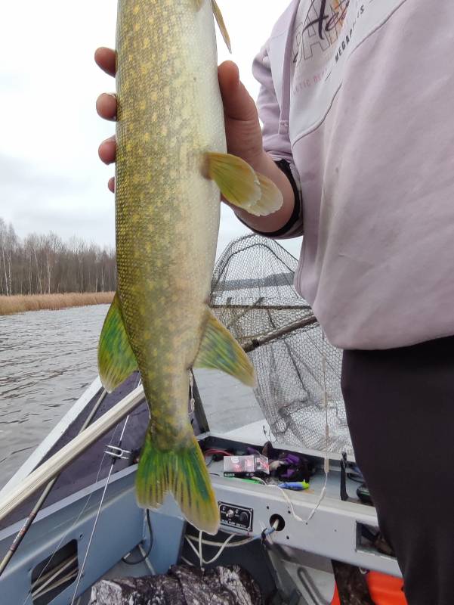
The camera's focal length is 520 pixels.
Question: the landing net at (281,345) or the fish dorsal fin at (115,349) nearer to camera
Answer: fish dorsal fin

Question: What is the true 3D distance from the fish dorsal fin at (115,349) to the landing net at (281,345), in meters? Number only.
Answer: 0.617

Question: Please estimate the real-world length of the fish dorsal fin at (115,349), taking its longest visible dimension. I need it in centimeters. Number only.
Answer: 9.1

